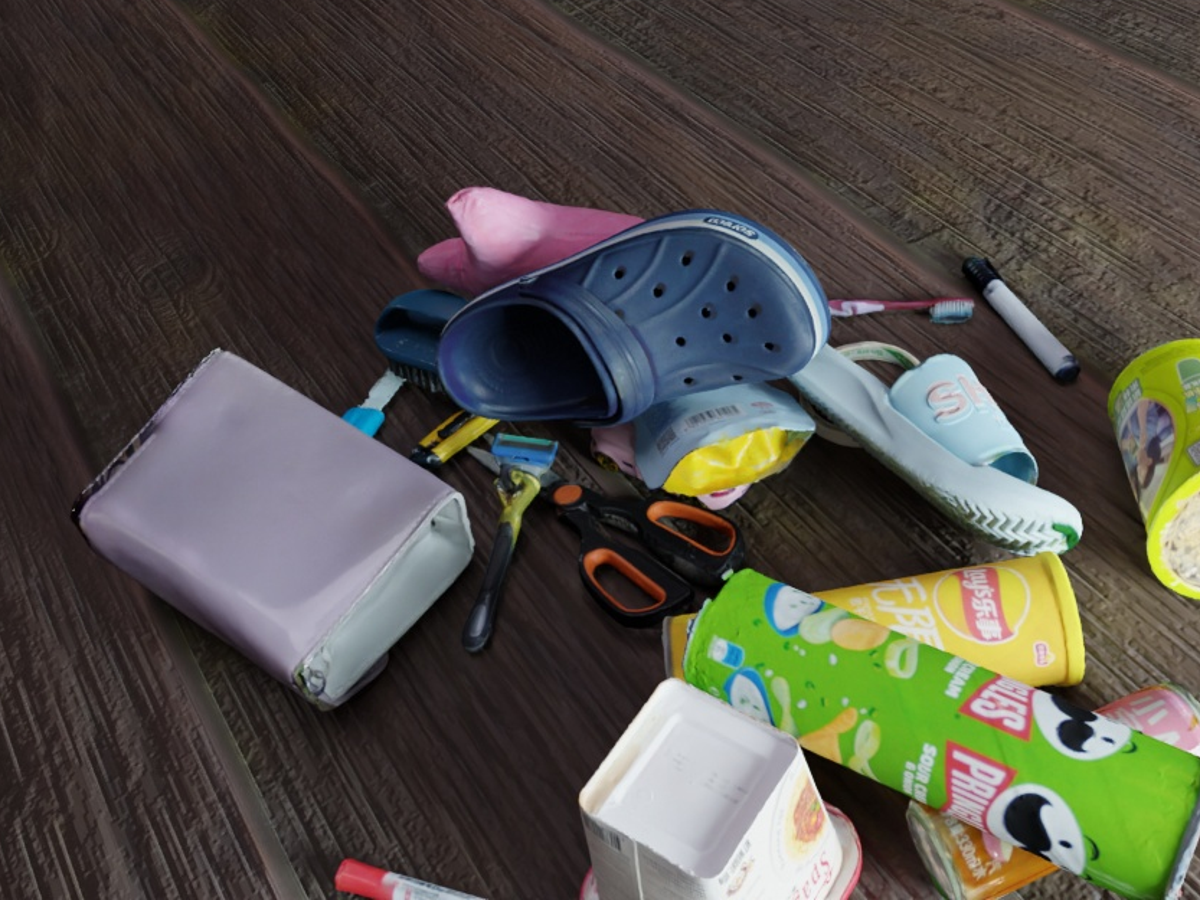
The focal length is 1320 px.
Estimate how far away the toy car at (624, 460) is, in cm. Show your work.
Edge pixels: (591, 430), (733, 504)
Actual size across the line of sight: about 10.3 cm
Size in the image = sqrt((733 - 591)^2 + (504 - 430)^2) = 160 px
Distance from the camera = focal length * actual size / size in the image = 1320 * 10.3 / 160 = 85.0 cm
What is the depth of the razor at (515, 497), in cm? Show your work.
Edge pixels: (513, 434), (481, 652)
Actual size across the line of sight: about 13.6 cm
Size in the image = sqrt((513 - 481)^2 + (652 - 434)^2) = 220 px
Distance from the camera = focal length * actual size / size in the image = 1320 * 13.6 / 220 = 81.6 cm
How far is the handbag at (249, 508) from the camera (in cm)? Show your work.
Edge pixels: (142, 426), (417, 620)
Actual size across the line of sight: about 20.4 cm
Size in the image = sqrt((417 - 142)^2 + (620 - 426)^2) = 337 px
Distance from the camera = focal length * actual size / size in the image = 1320 * 20.4 / 337 = 79.9 cm
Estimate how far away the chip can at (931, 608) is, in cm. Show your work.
Edge pixels: (663, 624), (1082, 624)
Actual size across the line of sight: about 22.4 cm
Size in the image = 1082 - 663 = 419 px
Distance from the camera = focal length * actual size / size in the image = 1320 * 22.4 / 419 = 70.6 cm
